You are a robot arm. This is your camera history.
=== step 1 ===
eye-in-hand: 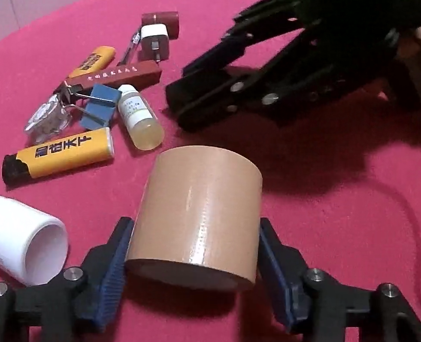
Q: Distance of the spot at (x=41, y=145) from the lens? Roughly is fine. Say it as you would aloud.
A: six inches
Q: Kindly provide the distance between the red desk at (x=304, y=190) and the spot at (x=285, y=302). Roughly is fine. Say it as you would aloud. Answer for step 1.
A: four inches
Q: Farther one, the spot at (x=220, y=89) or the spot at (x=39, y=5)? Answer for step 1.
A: the spot at (x=39, y=5)
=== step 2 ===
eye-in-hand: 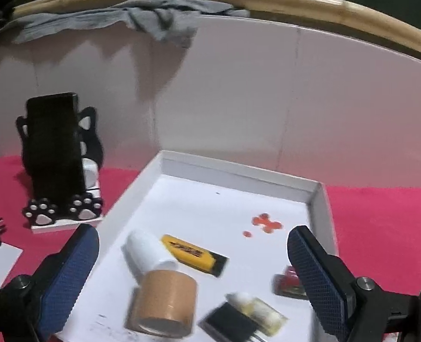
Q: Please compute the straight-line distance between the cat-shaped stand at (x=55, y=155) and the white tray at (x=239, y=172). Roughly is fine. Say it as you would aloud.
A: ten inches
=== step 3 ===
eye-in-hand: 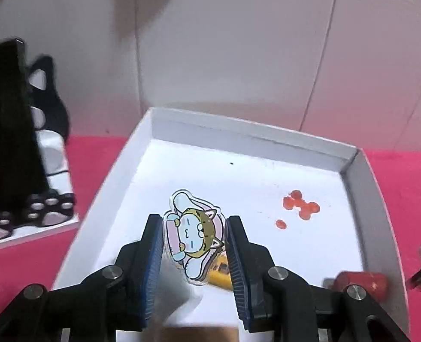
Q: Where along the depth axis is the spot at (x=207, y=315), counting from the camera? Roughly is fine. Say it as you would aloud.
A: seven inches
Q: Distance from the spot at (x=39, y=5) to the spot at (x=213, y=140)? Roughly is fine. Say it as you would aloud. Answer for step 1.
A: seventeen inches
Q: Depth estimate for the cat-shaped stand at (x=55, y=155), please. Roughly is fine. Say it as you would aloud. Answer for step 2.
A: eleven inches
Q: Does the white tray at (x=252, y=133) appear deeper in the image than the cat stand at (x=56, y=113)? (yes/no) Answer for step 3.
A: yes
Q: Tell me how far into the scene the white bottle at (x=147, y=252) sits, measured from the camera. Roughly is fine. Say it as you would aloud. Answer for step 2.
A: ten inches
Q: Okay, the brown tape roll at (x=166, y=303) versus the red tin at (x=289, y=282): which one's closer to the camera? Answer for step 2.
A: the brown tape roll
